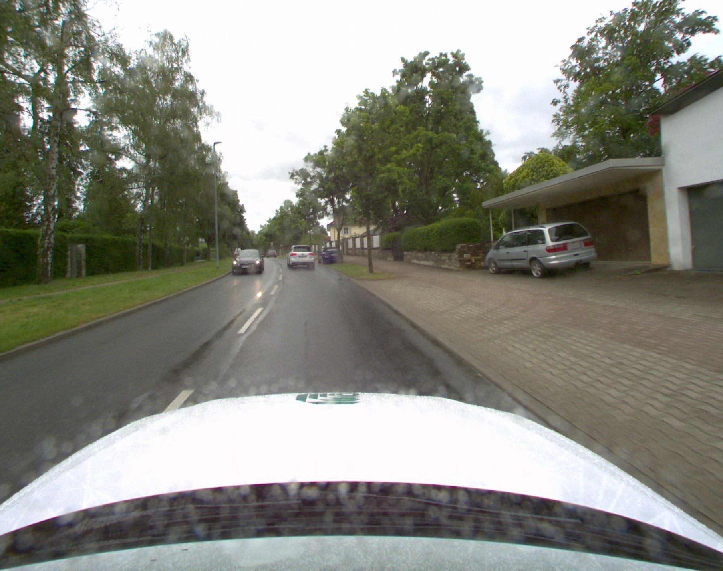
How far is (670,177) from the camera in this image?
11556 millimetres

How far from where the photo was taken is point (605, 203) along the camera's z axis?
14403 millimetres

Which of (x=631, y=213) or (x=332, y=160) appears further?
(x=332, y=160)

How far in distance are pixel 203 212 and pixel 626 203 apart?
3793cm

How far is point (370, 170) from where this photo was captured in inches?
735

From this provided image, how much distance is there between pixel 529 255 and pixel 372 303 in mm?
6690

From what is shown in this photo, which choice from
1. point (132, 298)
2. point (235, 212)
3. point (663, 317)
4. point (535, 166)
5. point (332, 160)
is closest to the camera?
point (663, 317)

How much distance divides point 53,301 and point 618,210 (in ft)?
57.6

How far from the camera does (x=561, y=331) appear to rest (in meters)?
6.20

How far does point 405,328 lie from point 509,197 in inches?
484

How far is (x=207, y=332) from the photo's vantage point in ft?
22.5

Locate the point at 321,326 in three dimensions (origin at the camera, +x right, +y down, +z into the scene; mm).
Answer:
(-818, 755, 7540)

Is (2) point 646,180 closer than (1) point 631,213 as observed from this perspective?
Yes

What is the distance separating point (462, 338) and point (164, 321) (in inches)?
238

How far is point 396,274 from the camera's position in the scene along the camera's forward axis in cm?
1730

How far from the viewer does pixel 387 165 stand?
1657cm

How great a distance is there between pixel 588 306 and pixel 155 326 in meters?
8.35

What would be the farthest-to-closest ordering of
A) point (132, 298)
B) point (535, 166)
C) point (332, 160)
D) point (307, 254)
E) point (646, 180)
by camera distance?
1. point (307, 254)
2. point (535, 166)
3. point (332, 160)
4. point (646, 180)
5. point (132, 298)

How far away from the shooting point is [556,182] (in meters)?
14.1

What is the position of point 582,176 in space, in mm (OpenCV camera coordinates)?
(6982, -3494, 12879)

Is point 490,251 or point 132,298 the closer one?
point 132,298

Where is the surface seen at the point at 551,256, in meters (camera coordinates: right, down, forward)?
(5.97, -0.96, 13.07)

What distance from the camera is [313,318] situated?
8.22m
